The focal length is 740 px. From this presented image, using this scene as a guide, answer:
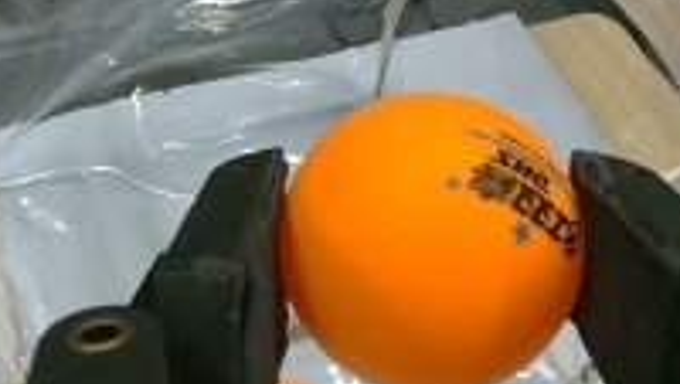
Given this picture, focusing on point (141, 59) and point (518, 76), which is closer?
point (141, 59)

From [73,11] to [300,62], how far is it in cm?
18.4

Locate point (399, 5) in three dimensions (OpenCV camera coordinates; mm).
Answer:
(30, -94, 367)

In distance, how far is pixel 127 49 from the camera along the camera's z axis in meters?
0.327

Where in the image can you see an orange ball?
[430, 239]

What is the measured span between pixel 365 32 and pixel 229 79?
85mm

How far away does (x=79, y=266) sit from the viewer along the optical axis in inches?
14.41

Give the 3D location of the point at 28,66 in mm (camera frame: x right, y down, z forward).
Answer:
(-132, -53, 315)

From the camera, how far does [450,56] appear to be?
0.475 metres

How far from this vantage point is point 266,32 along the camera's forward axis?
14.96 inches

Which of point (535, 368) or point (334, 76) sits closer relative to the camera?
point (535, 368)

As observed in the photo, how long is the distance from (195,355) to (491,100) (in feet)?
1.343

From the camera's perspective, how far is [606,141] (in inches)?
18.38

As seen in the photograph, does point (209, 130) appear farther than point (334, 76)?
No

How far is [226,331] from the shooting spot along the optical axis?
0.071 metres

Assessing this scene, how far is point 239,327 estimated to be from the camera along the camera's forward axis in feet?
0.236

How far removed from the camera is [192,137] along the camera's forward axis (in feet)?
1.342

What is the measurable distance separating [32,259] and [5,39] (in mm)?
119
